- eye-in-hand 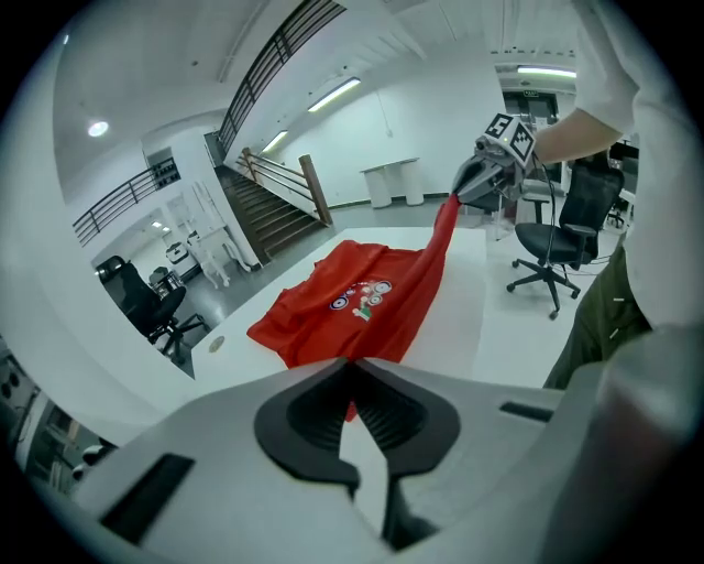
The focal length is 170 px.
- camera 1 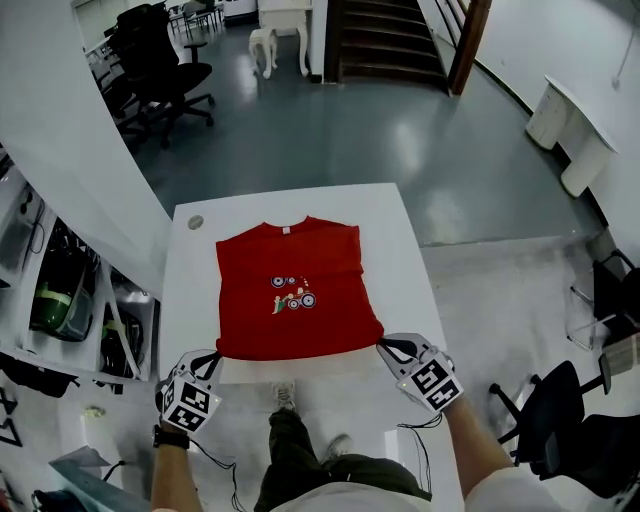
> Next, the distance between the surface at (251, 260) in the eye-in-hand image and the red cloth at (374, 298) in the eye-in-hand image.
2.28 m
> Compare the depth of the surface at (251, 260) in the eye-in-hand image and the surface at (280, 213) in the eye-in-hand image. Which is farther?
the surface at (280, 213) in the eye-in-hand image
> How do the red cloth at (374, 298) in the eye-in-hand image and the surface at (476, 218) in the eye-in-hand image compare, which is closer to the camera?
the red cloth at (374, 298) in the eye-in-hand image
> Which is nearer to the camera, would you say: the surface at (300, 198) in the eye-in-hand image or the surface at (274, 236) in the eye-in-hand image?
the surface at (274, 236) in the eye-in-hand image
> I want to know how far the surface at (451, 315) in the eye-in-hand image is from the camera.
0.26 m
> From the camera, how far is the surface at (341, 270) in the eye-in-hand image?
0.44 m
